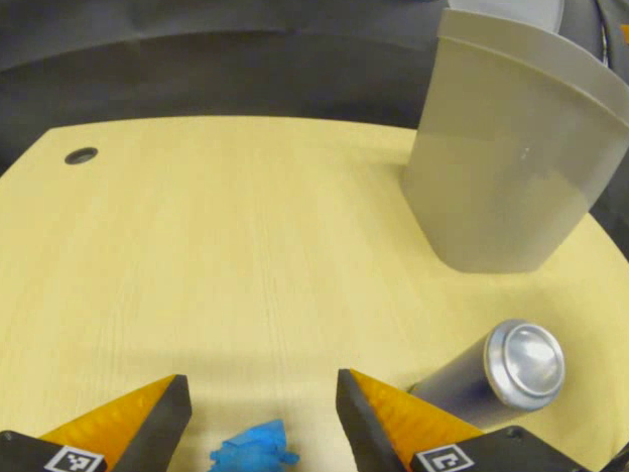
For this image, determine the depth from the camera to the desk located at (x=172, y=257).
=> 27.5 cm.
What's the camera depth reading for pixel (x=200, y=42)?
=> 47.4 cm.
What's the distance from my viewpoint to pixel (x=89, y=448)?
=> 6.2 cm.
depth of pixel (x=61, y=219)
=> 27.9 cm.
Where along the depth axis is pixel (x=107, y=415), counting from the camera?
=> 8.7 cm.
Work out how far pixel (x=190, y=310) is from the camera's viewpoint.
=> 23.7 cm.
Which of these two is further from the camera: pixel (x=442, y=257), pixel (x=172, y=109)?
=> Pixel (x=172, y=109).
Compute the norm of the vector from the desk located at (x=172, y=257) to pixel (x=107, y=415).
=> 20.4 cm.
